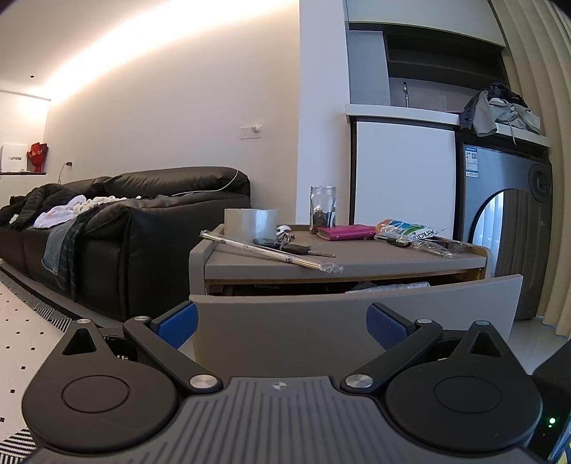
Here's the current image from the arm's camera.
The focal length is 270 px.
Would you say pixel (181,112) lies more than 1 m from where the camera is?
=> yep
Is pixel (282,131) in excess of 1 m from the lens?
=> yep
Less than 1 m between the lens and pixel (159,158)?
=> nope
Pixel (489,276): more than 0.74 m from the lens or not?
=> nope
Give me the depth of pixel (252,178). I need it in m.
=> 1.84 m
